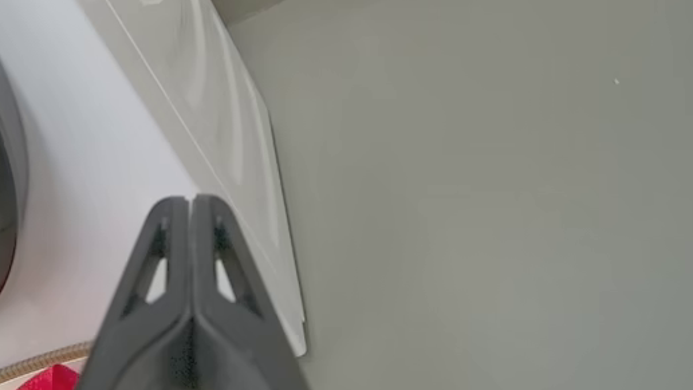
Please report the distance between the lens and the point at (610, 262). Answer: 63 centimetres.
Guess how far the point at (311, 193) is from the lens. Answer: It's about 82 centimetres away.
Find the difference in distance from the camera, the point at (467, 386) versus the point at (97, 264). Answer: About 8 centimetres.
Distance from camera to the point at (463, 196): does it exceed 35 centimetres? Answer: Yes
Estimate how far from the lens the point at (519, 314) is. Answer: Maybe 62 centimetres.
